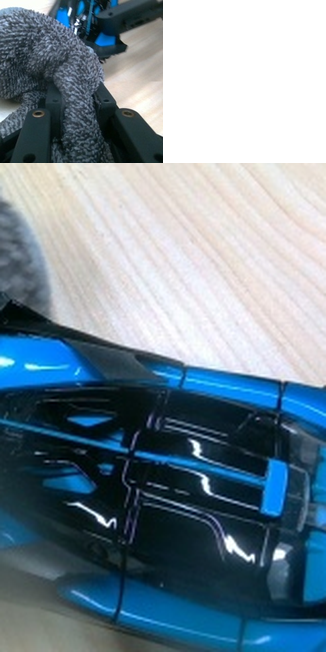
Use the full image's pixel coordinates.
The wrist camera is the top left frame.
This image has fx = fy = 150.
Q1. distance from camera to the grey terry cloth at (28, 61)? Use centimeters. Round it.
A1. 8

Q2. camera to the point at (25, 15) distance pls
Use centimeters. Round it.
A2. 7

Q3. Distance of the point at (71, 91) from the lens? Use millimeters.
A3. 73

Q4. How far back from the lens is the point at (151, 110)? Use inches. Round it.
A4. 6

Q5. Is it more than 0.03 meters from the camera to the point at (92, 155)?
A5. Yes

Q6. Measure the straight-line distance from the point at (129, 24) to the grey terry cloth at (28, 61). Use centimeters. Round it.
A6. 8

